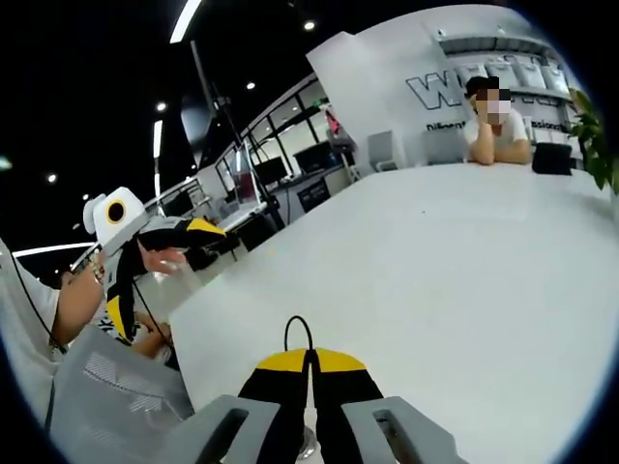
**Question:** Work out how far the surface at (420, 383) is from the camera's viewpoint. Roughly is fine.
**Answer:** 0.14 m.

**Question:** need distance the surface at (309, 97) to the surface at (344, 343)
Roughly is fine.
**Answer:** They're about 4.01 m apart.

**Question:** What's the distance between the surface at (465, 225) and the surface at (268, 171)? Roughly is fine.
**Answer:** Somewhere around 2.79 m.

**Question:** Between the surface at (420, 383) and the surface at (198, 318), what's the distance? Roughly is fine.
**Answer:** Roughly 0.45 m in a straight line.

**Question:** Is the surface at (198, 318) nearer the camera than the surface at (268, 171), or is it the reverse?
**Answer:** Closer: the surface at (198, 318)

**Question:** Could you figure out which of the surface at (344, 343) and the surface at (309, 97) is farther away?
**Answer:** The surface at (309, 97) sits farther back.

